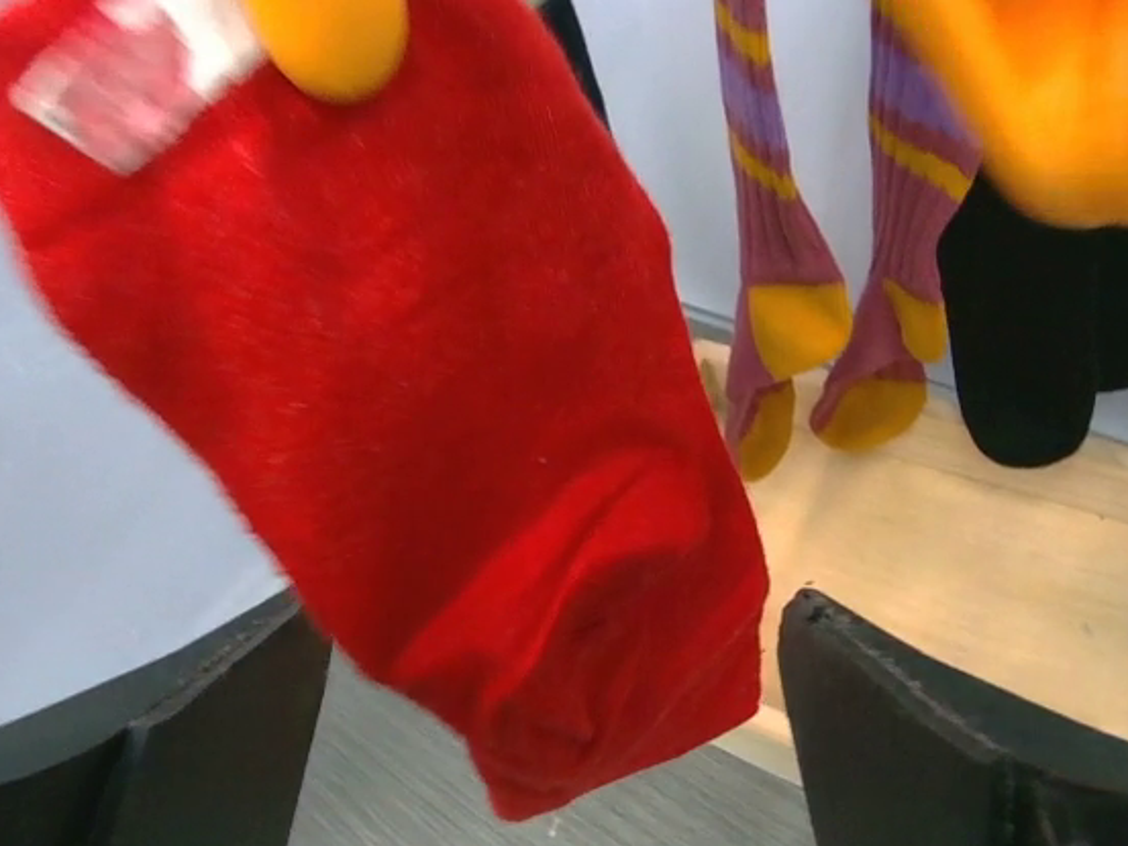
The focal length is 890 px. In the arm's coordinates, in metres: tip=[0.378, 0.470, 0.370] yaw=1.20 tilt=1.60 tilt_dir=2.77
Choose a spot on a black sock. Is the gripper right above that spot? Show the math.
Black sock: at (1010, 372)
Where the gripper would land: below the image
Error right in the image ≈ 0.200 m
Error up in the image ≈ 0.287 m
Image right, in the arm's axes = (cos(yaw), sin(yaw)) = (cos(1.20), sin(1.20)) = (0.362, 0.932)
Image up, in the arm's axes = (-sin(yaw), cos(yaw)) = (-0.932, 0.362)
Move = error right × image right + error up × image up = 0.200 × (0.362, 0.932) + 0.287 × (-0.932, 0.362) = (-0.195, 0.290) m
Target = tip + move = (0.378, 0.470) + (-0.195, 0.290) = (0.183, 0.760) m
Distance to move = √((-0.195)² + 0.290²) = 0.349 m
Lined up (within 0.02 m)? 0.349 ≥ 0.02, so no
